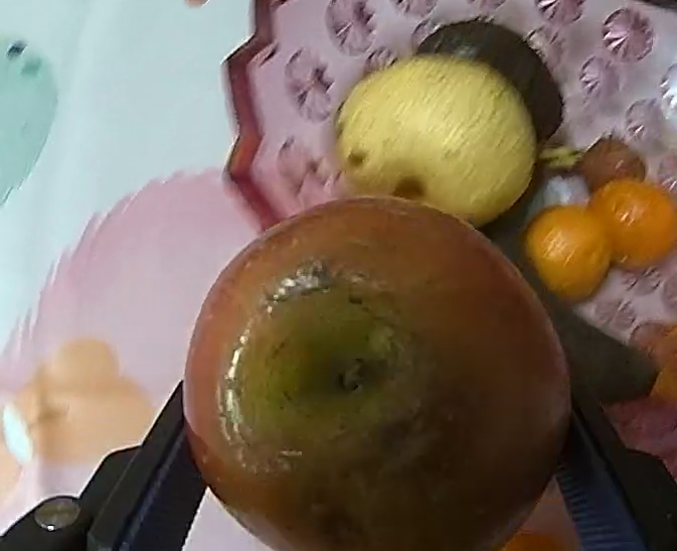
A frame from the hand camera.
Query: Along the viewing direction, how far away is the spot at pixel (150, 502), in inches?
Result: About 3.3 in.
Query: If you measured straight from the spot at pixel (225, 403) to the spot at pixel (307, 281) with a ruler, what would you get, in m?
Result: About 0.021 m.
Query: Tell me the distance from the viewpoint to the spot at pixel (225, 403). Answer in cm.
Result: About 8.7 cm.
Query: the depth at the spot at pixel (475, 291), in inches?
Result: About 3.4 in.
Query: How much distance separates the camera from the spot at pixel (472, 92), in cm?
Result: About 19.8 cm.
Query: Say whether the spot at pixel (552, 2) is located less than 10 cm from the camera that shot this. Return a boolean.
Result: False
